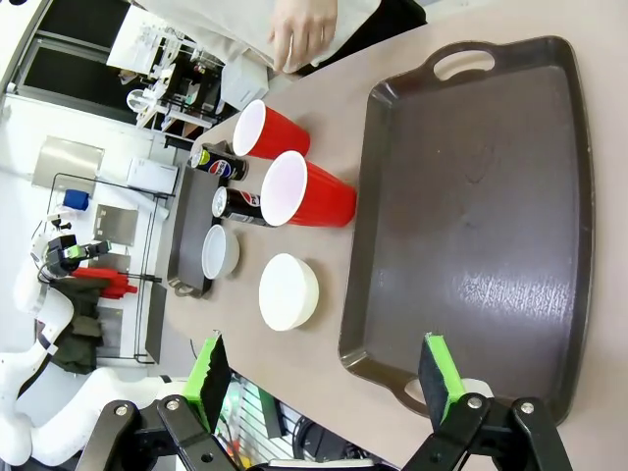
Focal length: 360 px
How far back is point (376, 142) relative to point (185, 409), as seen by the camera in cm? Digits only.
37.1
Can you tell how far point (493, 276) is from the camera in cm? Digits only.
32.6
Work out how far point (193, 320) is from the camera's viewpoint. Answer in cm. Digits only.
87.4
In this image, which is closer: point (54, 122) or point (590, 150)?
point (590, 150)
What depth would a depth sensor at the camera report for point (38, 93) in cm? Digits only.
331.7
